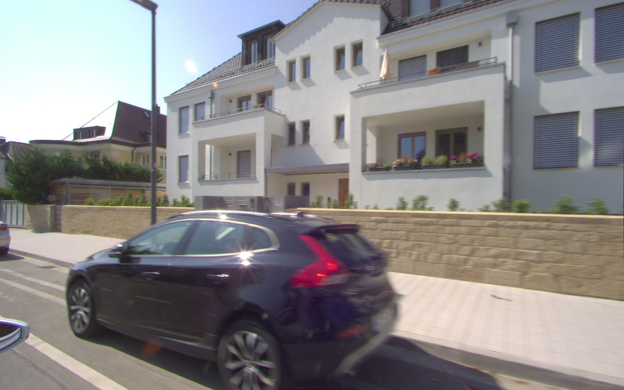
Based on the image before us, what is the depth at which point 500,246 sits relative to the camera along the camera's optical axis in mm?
5780

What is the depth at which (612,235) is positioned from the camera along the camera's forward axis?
497cm

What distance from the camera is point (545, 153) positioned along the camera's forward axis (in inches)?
406

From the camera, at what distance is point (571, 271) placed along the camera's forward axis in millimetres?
5213

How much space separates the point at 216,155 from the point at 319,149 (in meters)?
6.96

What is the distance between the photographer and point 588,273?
511 cm

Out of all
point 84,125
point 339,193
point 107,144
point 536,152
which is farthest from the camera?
point 84,125

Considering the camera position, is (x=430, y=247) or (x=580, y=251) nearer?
(x=580, y=251)

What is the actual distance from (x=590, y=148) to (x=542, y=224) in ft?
21.1

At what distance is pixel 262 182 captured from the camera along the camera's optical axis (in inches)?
575

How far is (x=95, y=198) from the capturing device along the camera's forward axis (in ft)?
59.6

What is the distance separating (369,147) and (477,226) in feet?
26.0

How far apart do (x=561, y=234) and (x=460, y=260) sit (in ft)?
5.35

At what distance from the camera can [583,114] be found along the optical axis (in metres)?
9.76

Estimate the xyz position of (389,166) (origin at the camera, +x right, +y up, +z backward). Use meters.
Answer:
(2.75, 1.17, -11.46)

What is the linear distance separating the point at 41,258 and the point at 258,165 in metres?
8.30

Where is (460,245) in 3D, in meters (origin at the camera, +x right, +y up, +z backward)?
(2.83, -0.82, -6.11)

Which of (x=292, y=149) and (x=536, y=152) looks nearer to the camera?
(x=536, y=152)

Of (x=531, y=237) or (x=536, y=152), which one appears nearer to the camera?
(x=531, y=237)

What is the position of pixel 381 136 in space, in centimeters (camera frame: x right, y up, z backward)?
(294, 267, -1363)

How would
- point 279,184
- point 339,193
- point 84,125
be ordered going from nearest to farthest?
1. point 339,193
2. point 279,184
3. point 84,125

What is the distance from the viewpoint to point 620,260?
4.91 meters

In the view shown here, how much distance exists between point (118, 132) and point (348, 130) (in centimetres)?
2794
